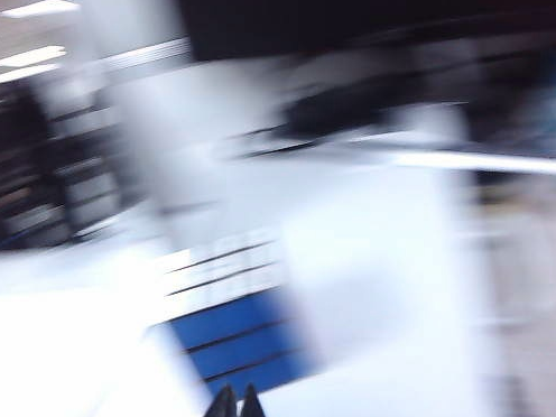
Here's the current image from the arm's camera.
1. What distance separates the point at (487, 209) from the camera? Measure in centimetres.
Looks like 40.0 centimetres.
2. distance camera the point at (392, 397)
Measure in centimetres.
22.5 centimetres from the camera.
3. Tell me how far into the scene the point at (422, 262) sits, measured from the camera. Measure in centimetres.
I'd estimate 29.8 centimetres.
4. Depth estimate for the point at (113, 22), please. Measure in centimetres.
Around 65.4 centimetres.
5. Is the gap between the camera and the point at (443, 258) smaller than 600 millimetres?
yep
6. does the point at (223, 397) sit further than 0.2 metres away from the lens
nope
